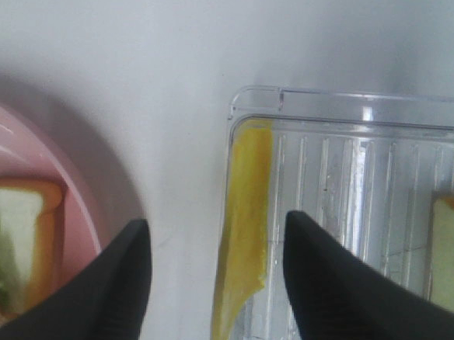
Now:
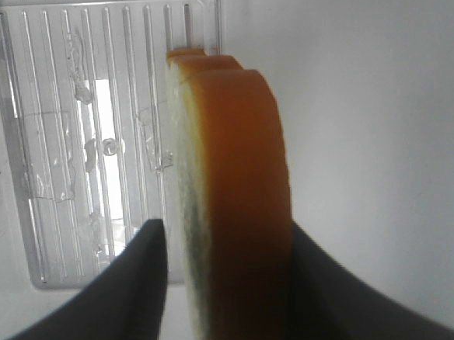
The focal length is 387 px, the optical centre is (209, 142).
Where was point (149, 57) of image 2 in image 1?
[411, 198]
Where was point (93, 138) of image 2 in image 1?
hidden
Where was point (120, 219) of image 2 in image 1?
out of view
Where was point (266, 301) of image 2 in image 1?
moved
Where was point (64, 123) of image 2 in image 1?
hidden
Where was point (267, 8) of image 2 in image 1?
out of view
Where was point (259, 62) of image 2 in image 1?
out of view
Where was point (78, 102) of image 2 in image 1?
hidden
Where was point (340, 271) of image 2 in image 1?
on the gripper
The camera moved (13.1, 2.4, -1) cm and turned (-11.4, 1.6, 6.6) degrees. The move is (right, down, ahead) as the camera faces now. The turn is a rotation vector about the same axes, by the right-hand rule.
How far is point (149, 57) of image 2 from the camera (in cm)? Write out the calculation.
In image 1: (411, 198)
Lens distortion: small
Without the rotation = (411, 198) rotated by (11.4, -1.6, -6.6) degrees = (397, 98)
Disparity in x = 397 − 149 = 248 px
Pixels from centre = 397 − 209 = 188 px
Depth = (focal length × move right − pixels from centre × move ahead) / disparity = (387 × 13.1 − 188 × (-1)) / 248 = (5069.7 − (-188)) / 248 = 5257.7 / 248 = 21.2 cm
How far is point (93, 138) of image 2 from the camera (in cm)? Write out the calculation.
In image 1: hidden, so can't triangulate
Depth ≈ 22.5 cm
